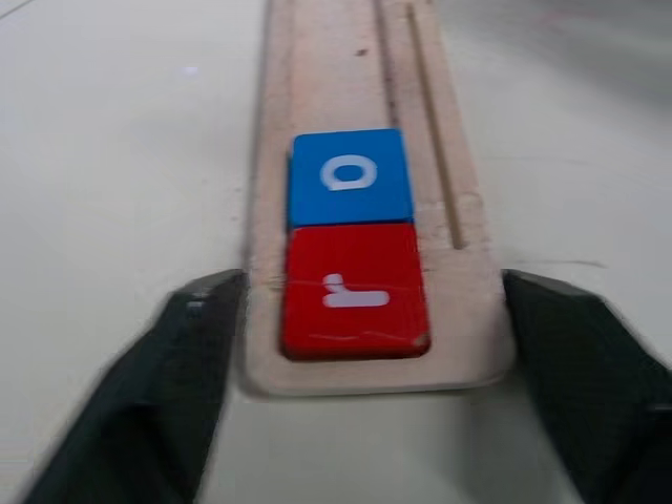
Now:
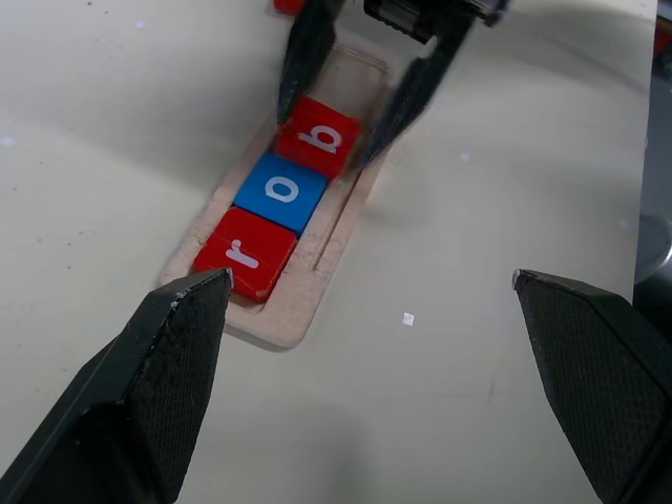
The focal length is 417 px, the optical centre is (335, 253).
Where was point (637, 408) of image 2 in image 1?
on the gripper
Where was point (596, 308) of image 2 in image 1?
on the gripper
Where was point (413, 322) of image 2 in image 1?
out of view
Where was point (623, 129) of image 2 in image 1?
out of view
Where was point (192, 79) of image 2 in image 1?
out of view
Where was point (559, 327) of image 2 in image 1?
on the gripper
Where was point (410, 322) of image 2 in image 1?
out of view
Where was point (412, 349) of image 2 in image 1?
out of view
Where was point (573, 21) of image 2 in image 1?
out of view
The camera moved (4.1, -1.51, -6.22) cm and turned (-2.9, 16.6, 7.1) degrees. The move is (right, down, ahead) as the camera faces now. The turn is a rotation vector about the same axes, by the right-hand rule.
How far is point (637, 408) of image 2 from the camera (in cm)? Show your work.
Same point in image 1: it moves with the camera, so can't triangulate
Depth ~ 6.2 cm
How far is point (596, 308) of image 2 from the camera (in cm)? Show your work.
Same point in image 1: it moves with the camera, so can't triangulate
Depth ~ 7.3 cm
